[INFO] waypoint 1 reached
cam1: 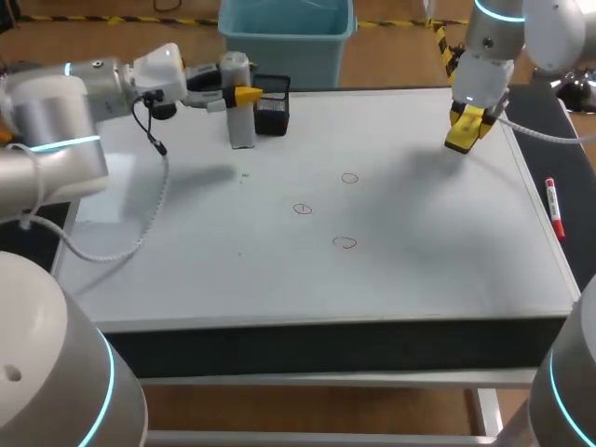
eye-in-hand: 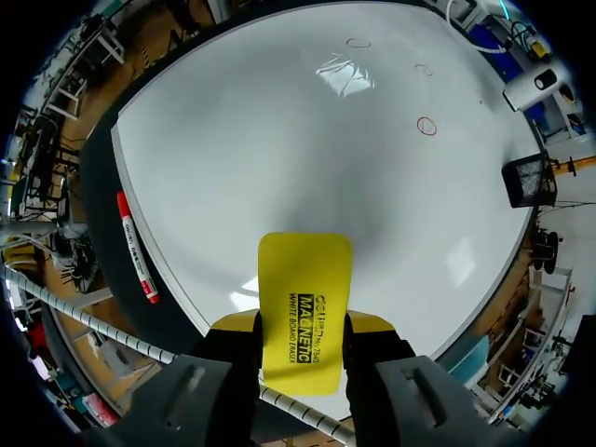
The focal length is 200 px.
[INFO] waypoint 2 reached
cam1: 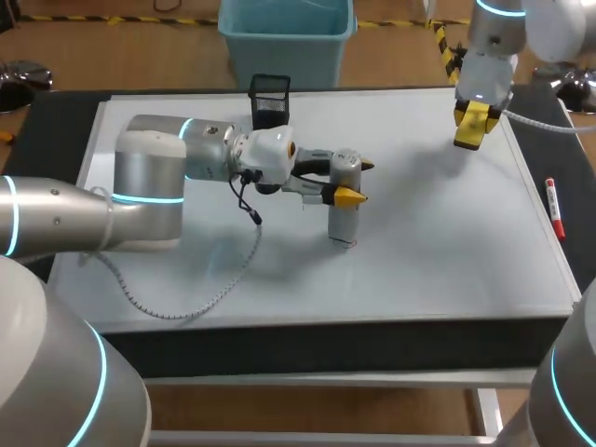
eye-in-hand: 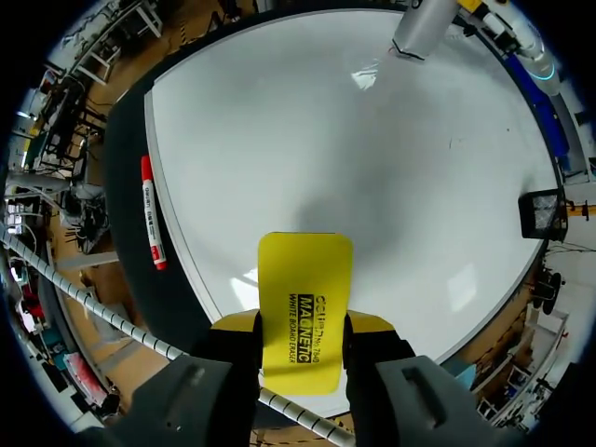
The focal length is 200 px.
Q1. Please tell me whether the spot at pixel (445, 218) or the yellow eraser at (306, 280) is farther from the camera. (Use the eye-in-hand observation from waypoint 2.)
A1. the spot at pixel (445, 218)

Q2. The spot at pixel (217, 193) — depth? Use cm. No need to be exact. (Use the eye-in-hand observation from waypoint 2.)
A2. 18 cm

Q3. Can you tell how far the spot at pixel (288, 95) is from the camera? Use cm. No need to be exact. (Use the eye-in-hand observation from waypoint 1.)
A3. 18 cm

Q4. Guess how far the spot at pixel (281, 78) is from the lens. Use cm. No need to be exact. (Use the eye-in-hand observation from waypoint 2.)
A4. 18 cm

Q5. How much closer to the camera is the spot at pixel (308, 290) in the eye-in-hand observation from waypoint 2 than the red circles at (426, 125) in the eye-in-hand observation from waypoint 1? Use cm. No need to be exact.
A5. 9 cm

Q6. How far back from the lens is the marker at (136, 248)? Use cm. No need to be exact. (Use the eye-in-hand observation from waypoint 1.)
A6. 17 cm

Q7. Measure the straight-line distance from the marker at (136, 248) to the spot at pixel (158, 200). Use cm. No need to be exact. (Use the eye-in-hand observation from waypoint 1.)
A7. 7 cm

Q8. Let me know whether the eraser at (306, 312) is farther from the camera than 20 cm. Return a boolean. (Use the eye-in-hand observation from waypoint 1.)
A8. false

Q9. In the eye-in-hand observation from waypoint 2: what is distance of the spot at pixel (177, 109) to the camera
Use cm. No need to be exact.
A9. 18 cm

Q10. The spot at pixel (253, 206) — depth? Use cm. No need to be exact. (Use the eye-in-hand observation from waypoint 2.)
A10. 18 cm

